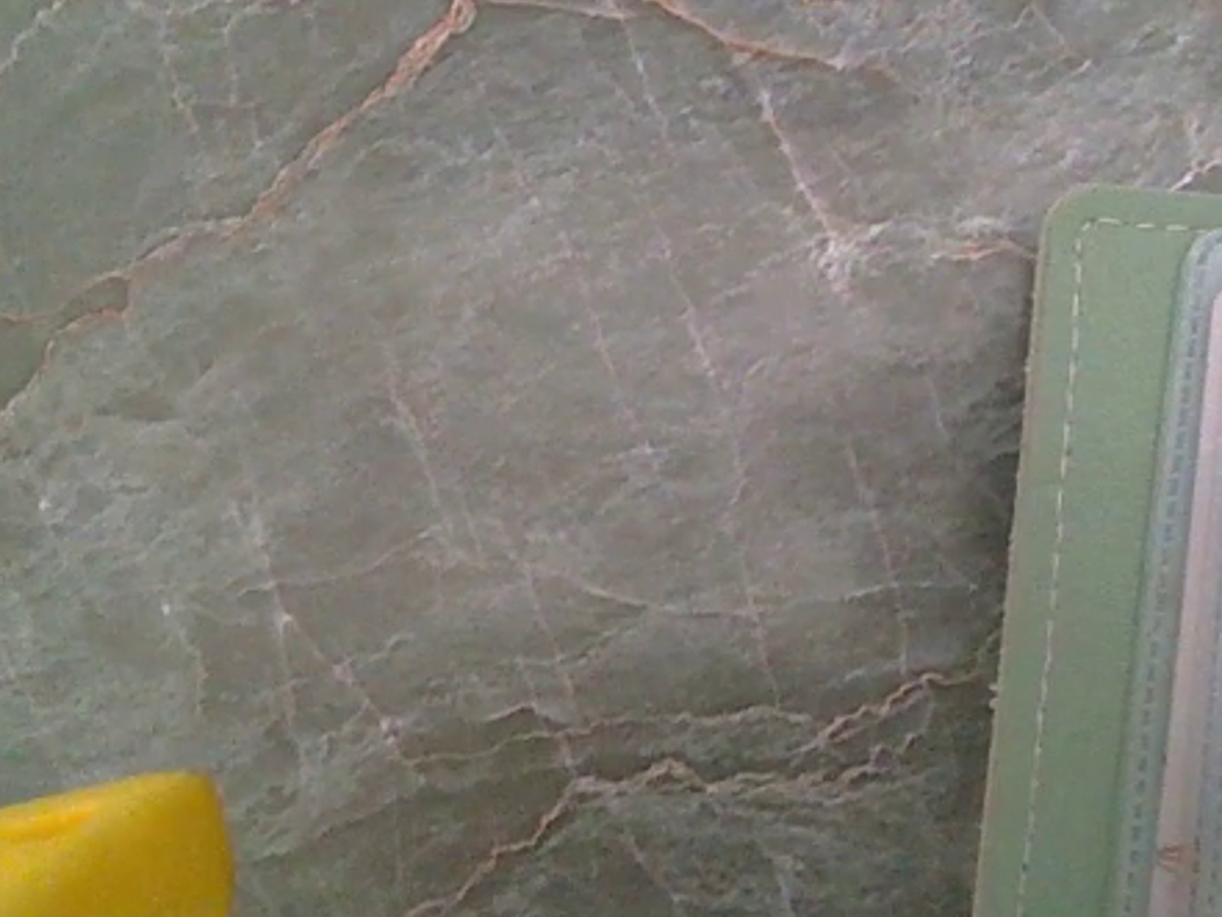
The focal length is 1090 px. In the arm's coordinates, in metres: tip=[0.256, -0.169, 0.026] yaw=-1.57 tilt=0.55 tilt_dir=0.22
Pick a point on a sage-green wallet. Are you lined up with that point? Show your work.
Sage-green wallet: at (1134, 261)
Where the gripper would land: (782, 750)
Offset right in the picture ≈ 0.036 m
Offset up in the picture ≈ 0.049 m
Picture right, in the arm's axes = (cos(yaw), sin(yaw)) = (cos(-1.57), sin(-1.57)) = (0.001, -1.000)
Picture up, in the arm's axes = (-sin(yaw), cos(yaw)) = (1.000, 0.001)
Move = offset right × picture right + offset up × picture up = 0.036 × (0.001, -1.000) + 0.049 × (1.000, 0.001) = (0.049, -0.036) m
Goal = tip + move = (0.256, -0.169) + (0.049, -0.036) = (0.305, -0.205) m
Distance to move = √(0.049² + (-0.036)²) = 0.061 m
Lined up (within 0.02 m)? 0.061 ≥ 0.02, so no
